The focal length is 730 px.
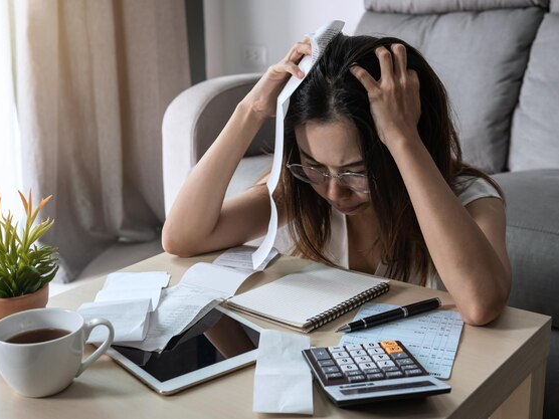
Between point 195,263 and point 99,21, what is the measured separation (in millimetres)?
1639

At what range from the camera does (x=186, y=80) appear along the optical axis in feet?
9.38

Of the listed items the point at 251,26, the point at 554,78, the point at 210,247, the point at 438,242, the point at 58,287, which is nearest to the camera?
the point at 438,242

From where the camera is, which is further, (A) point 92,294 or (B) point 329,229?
(B) point 329,229

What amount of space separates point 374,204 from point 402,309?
24 cm

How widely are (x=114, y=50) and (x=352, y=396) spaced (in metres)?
2.11

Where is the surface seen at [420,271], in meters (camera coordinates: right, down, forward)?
(0.24, 0.11, 1.27)

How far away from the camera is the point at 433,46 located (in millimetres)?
2218

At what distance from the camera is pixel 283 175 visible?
1.25 meters

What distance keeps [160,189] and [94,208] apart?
0.28 meters

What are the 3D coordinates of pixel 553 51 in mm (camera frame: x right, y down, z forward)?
(751, -433, 2008)

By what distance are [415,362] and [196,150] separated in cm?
138

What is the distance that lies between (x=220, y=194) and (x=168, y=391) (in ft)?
1.72

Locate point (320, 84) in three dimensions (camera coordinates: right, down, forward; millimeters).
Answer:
(62, -189, 1109)

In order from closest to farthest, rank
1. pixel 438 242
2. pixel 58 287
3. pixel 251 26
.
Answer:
pixel 438 242 → pixel 58 287 → pixel 251 26

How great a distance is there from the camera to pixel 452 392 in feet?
2.54

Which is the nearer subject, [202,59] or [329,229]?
[329,229]

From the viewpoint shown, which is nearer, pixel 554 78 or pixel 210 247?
pixel 210 247

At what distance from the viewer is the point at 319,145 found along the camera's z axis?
110 centimetres

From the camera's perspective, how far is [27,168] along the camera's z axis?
2.39m

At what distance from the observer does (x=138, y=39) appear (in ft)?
8.79

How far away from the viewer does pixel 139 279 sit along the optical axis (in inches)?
43.0

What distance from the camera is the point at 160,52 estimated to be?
2741mm
